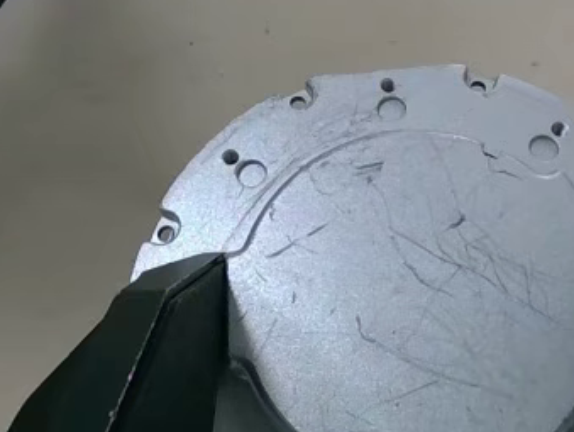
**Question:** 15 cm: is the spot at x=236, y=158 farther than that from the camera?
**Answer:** no

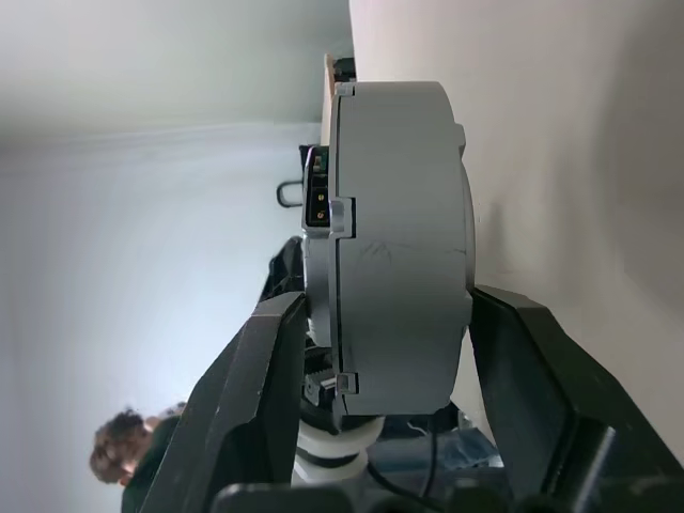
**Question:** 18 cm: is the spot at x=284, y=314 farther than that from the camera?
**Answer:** no

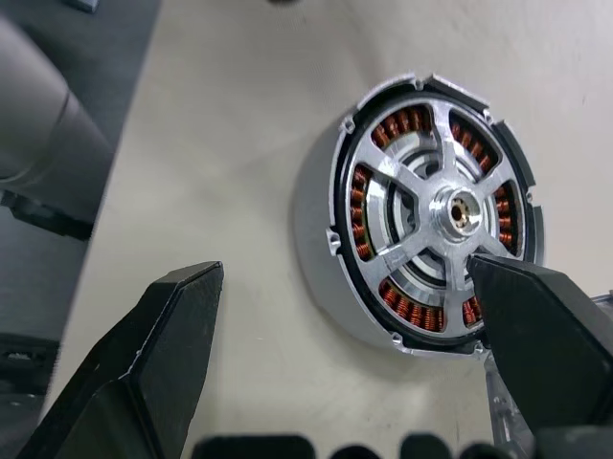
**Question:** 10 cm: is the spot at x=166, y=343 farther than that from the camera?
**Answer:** no

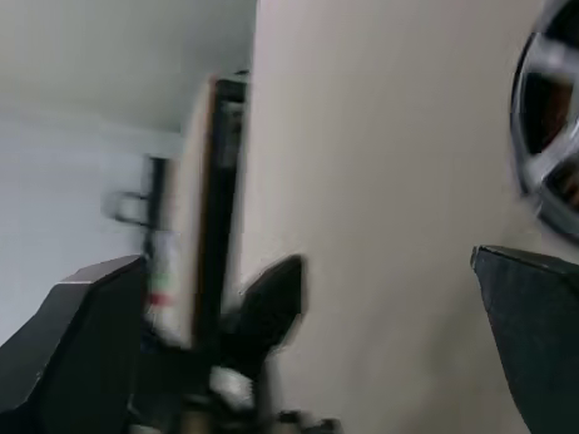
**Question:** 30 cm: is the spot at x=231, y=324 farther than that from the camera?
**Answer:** no

